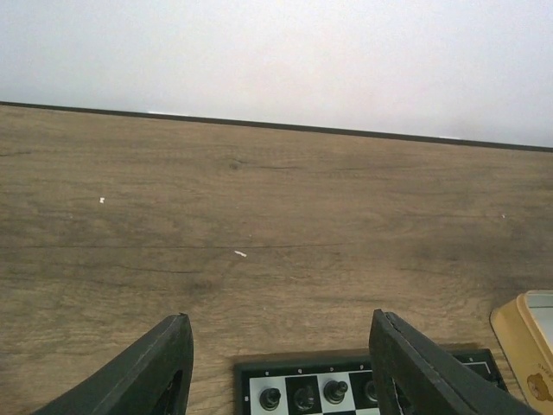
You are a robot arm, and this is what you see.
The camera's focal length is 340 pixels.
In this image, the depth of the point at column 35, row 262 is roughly 35.0 cm.
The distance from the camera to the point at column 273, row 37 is 47.5 cm.
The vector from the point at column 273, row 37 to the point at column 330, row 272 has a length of 33.3 cm.
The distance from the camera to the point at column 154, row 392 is 6.9 cm.
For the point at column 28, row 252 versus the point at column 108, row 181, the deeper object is the point at column 108, row 181.
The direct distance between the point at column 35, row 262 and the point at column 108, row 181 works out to 12.8 cm.
